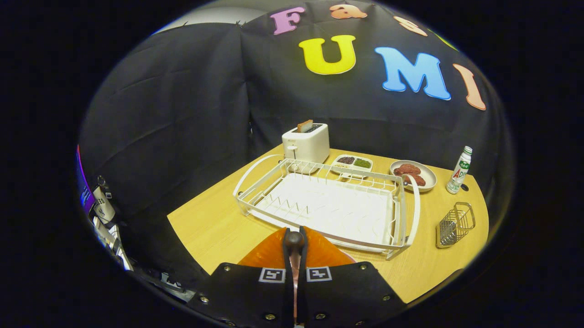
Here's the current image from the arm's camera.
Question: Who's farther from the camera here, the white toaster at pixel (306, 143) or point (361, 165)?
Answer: point (361, 165)

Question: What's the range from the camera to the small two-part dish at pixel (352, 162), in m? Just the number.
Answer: 0.600

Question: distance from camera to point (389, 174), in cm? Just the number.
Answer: 50.2

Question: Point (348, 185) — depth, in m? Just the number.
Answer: 0.457

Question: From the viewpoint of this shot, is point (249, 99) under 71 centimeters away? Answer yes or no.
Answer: No

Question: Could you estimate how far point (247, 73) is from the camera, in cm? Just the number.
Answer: 81.1

